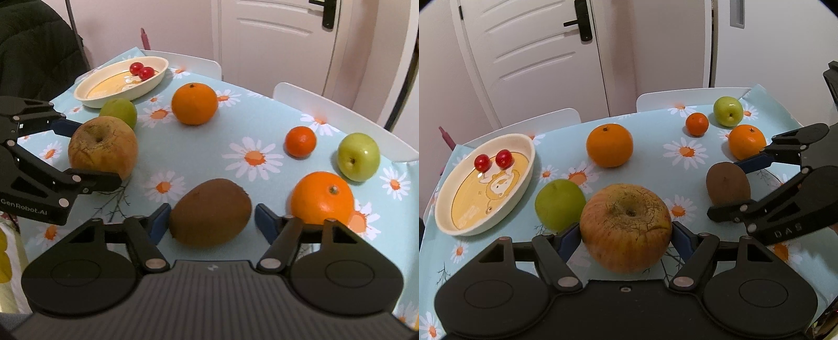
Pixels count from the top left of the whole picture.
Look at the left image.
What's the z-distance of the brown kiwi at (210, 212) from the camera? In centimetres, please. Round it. 13cm
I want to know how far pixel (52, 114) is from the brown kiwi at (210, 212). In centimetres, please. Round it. 18cm
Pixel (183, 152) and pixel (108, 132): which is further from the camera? Pixel (183, 152)
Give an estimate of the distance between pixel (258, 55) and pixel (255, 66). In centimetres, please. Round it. 9cm
